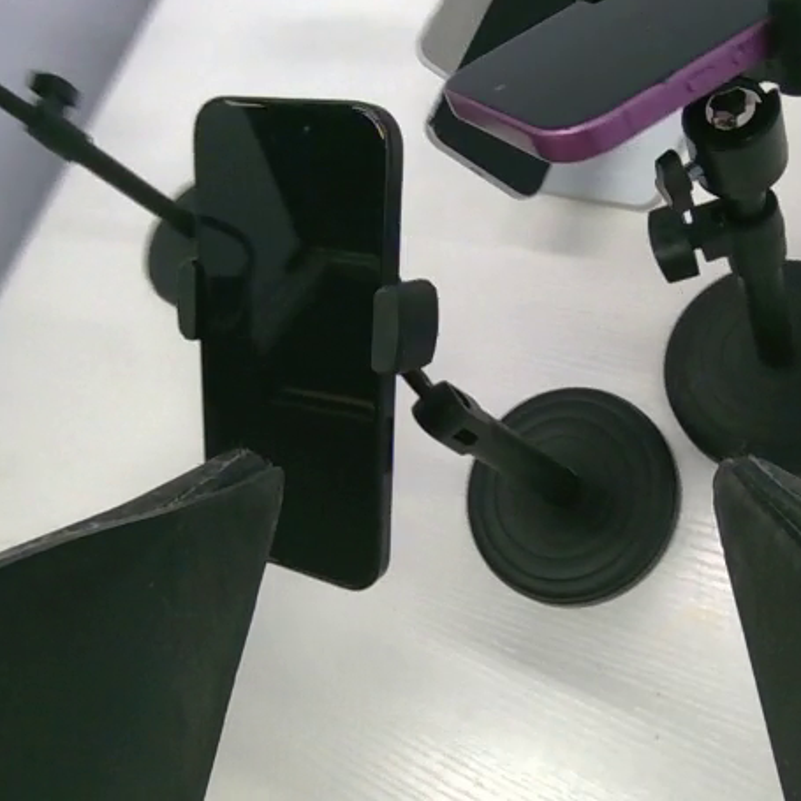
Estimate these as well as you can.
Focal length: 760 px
| the phone stand near [573, 485] lateral side | right |
| required lateral move for the purple phone | right |
| the purple phone range from camera | 16.7 centimetres |
